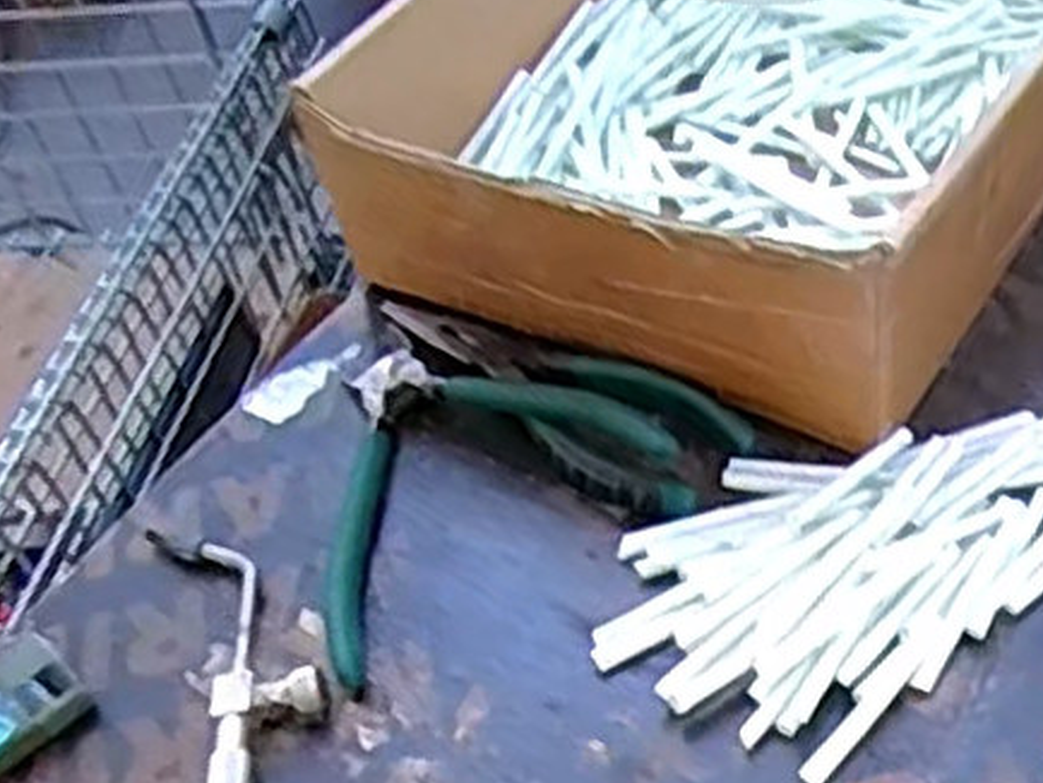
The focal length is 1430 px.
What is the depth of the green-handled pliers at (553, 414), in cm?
48.5
